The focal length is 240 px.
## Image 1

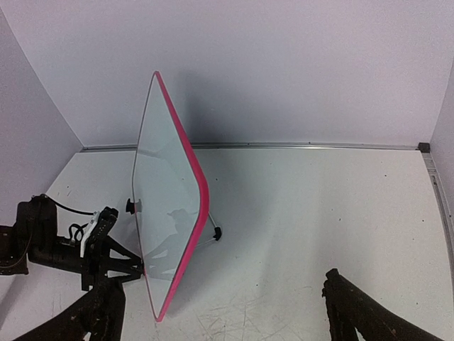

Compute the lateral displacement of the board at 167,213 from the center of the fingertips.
I need to move sideways to line up with the board at 167,213, and the move is 64 mm to the left.

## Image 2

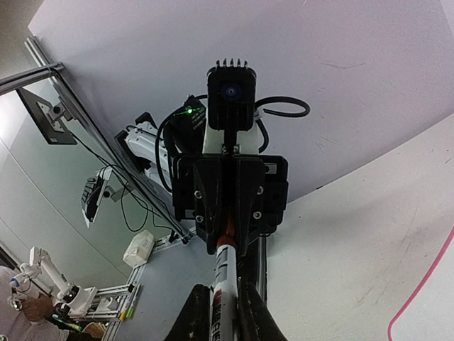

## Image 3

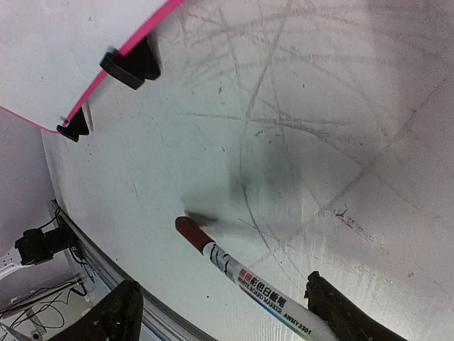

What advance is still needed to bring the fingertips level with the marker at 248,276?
The forward offset of the marker at 248,276 from the gripper's fingertips along the tool axis is 11 mm.

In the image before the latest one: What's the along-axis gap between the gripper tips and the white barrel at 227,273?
Only counting the approach direction, the white barrel at 227,273 is forward of the fingertip plane by 9 mm.

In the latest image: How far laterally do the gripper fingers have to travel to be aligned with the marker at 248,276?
Relative to the jaws, the side-to-side position of the marker at 248,276 is 10 mm to the right.

